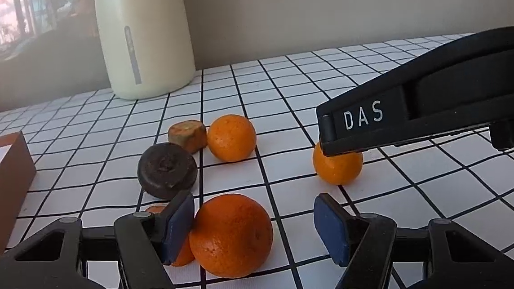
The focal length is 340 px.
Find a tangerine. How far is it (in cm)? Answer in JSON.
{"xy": [341, 169], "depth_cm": 20.9}
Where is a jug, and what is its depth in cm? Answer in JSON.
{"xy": [142, 20], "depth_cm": 41.3}
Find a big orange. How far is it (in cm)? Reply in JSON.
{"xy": [232, 232], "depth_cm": 14.2}
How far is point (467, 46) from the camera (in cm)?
6.4
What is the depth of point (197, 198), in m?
0.230
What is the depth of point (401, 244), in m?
0.088
